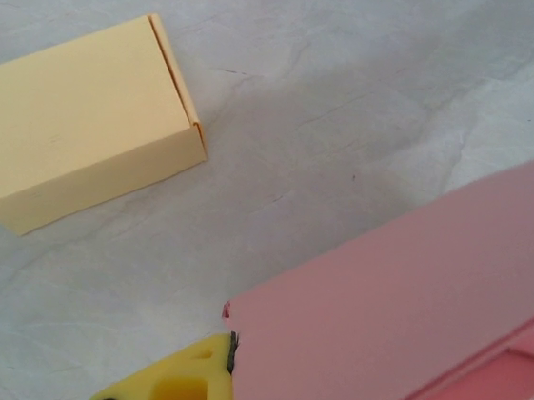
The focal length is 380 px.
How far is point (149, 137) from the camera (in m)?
0.238
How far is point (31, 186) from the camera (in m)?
0.232
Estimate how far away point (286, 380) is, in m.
0.069
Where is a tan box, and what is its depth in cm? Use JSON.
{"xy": [67, 127], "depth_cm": 24.3}
